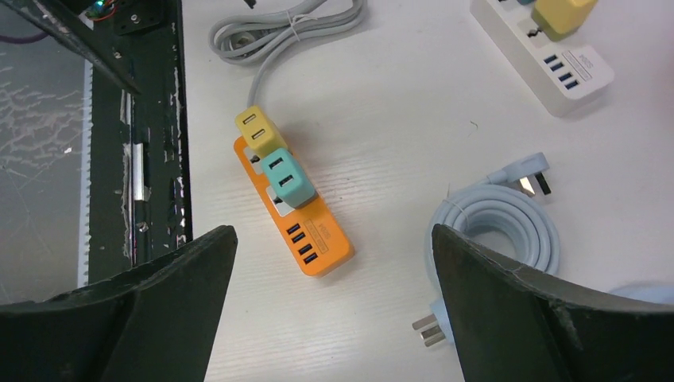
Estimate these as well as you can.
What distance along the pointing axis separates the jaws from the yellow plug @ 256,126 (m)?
Around 0.147 m to go.
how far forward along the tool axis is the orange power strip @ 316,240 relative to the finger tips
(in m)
Estimated 0.079 m.
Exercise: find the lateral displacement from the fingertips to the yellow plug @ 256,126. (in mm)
Maybe 66 mm to the left.
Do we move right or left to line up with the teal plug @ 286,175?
For the teal plug @ 286,175, it's left.
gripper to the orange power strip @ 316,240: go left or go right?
Going by the photo, left.
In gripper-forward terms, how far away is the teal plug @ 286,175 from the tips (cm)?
10.4 cm more.
